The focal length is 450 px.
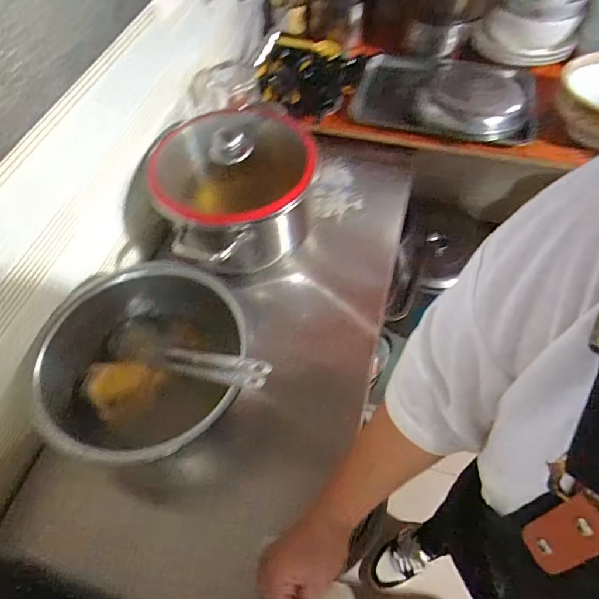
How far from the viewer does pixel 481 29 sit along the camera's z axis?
0.911 metres

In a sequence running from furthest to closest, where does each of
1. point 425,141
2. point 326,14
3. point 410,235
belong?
point 410,235 → point 326,14 → point 425,141

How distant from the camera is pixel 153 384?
58.1 cm

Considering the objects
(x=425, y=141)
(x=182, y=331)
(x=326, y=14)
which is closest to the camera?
(x=182, y=331)

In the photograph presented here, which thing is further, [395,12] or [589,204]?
[395,12]

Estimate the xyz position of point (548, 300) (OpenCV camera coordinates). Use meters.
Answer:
(0.132, 0.001, 0.239)

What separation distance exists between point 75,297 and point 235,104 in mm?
421

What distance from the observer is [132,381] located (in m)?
0.575

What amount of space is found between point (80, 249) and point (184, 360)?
0.298 meters

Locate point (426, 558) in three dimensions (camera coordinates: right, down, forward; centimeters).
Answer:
(30.1, 61.3, 105.9)

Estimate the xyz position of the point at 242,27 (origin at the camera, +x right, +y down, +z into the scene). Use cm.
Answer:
(-12.3, -58.5, 98.7)

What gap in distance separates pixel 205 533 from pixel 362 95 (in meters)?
0.828

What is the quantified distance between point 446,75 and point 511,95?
0.430 ft

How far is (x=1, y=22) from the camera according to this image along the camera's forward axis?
42.6 centimetres

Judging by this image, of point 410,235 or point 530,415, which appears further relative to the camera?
point 410,235

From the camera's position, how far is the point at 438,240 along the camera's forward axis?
1.309 meters

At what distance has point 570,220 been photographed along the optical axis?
0.728 feet

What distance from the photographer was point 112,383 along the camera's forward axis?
56.3 cm

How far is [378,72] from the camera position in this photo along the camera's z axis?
0.964 m

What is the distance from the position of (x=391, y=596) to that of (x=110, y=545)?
788 mm

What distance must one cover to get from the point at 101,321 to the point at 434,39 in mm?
842

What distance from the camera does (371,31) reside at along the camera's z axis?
102.3 centimetres

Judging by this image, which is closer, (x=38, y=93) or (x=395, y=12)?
(x=38, y=93)
